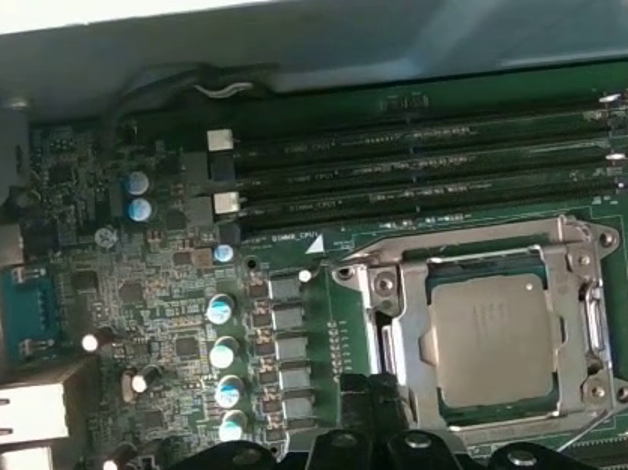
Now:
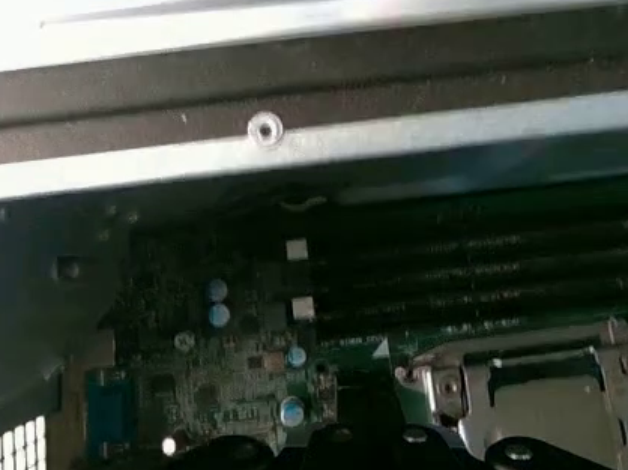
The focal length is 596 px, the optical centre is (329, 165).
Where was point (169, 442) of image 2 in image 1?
[89, 338]
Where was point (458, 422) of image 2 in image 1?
[393, 321]
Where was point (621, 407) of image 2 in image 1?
[563, 305]
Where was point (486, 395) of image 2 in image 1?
[423, 293]
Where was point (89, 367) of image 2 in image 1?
[2, 264]
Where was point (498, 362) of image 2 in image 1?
[437, 260]
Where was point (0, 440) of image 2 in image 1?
out of view
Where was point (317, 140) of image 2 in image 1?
out of view
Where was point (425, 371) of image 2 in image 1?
[361, 269]
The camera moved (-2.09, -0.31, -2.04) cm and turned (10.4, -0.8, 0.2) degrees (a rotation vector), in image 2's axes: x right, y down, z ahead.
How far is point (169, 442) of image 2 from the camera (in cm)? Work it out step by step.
Same point in image 1: (89, 338)
Lens distortion: small
With the camera's turn undone = (89, 338) rotated by (-10.4, 0.8, -0.2) degrees = (82, 463)
Disparity in x = 82 - 169 = -87 px
Pixels from centre = 82 - 329 = -247 px
Depth = (focal length * move right - pixels from centre * move ahead) / disparity = (596 * (-2.09) - (-247) * (-2.04)) / (-87) = (-1245.64 - 503.88) / (-87) = -1749.52 / (-87) = 20.1 cm
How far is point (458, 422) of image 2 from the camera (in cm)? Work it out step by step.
Same point in image 1: (393, 321)
Lens distortion: small
With the camera's turn undone = (393, 321) rotated by (-10.4, 0.8, -0.2) degrees = (407, 444)
Disparity in x = 407 - 458 = -51 px
Pixels from centre = 407 - 329 = 78 px
Depth = (focal length * move right - pixels from centre * move ahead) / disparity = (596 * (-2.09) - 78 * (-2.04)) / (-51) = (-1245.64 - (-159.12)) / (-51) = -1086.52 / (-51) = 21.3 cm
